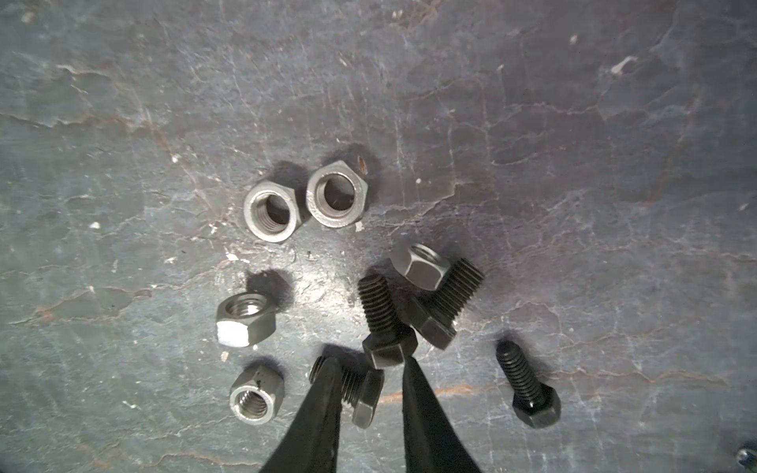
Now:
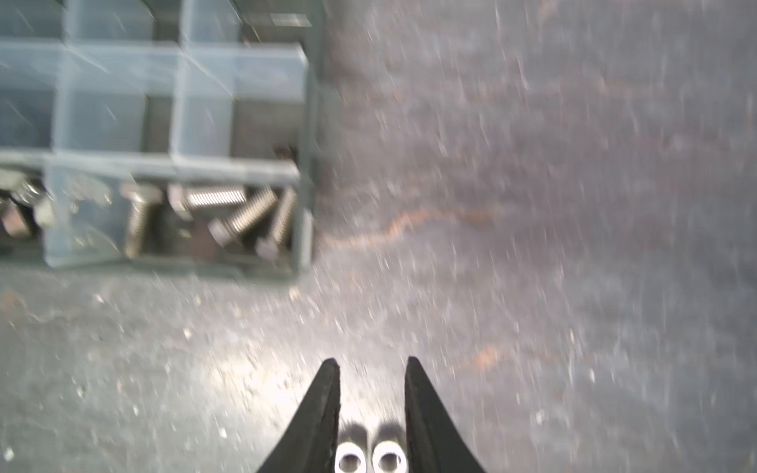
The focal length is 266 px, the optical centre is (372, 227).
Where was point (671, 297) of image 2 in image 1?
out of view
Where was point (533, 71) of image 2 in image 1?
out of view
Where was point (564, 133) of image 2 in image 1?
out of view
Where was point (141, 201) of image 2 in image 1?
out of view
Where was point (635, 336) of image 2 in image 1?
out of view
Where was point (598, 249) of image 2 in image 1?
out of view
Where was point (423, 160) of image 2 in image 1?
out of view
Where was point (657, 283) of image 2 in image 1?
out of view
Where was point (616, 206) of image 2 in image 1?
out of view
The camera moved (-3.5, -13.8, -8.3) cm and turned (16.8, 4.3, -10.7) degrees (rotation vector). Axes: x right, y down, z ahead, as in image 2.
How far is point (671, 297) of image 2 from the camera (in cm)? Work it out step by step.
Same point in image 1: out of view, so can't triangulate
Depth ≈ 19.7 cm
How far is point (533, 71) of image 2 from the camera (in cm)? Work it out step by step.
Same point in image 1: out of view, so can't triangulate
Depth ≈ 20.9 cm
